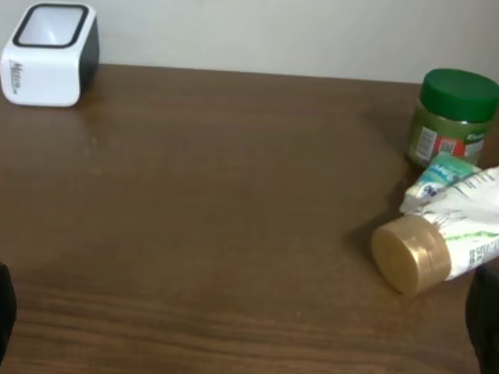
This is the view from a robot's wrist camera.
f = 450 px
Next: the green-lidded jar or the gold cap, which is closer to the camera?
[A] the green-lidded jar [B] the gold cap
B
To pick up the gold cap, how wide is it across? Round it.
5cm.
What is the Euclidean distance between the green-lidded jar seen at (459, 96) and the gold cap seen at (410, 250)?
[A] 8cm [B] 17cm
B
